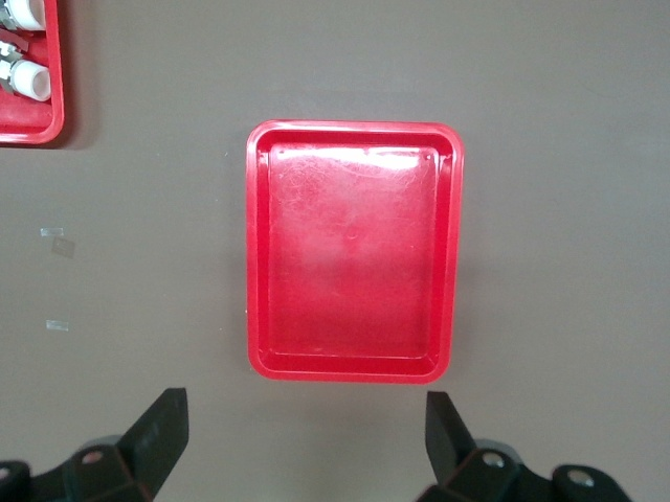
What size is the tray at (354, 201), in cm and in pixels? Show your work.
Physical size ≈ 32.7 cm
Opposite edges: (349, 381), (356, 123)
Size in the image = √((356 - 349)² + (381 - 123)²) = 258 px
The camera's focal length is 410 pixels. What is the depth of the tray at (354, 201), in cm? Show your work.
Distance from the camera = focal length · physical size / size in the image = 410 · 32.7 / 258 = 52.0 cm
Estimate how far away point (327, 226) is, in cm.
53.3
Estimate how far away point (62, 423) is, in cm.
58.5
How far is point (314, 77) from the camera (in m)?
0.506
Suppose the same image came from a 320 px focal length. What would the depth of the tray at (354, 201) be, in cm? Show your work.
Distance from the camera = focal length · physical size / size in the image = 320 · 32.7 / 258 = 40.6 cm
